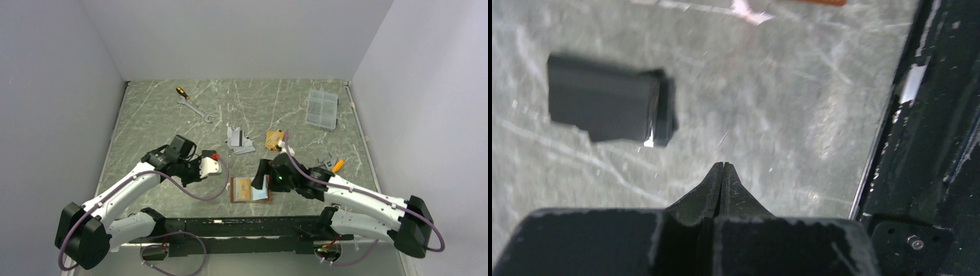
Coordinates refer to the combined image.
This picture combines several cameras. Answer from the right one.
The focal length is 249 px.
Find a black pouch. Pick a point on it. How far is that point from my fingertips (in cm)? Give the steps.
Where the fingertips would meet: at (725, 168), depth ≈ 14.9 cm
Black pouch: at (603, 103), depth ≈ 20.6 cm
Forward = object depth - fingertip depth = 20.6 - 14.9 = 5.7 cm
Right of the fingertips ≈ -10.3 cm
Down from the fingertips ≈ -4.7 cm
Distance = sqrt(forward^2 + right^2 + down^2) = sqrt(5.7^2 + (-10.3)^2 + (-4.7)^2) = 12.7 cm
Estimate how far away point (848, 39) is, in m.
0.19
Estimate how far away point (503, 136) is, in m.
0.24
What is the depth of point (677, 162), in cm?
23.0
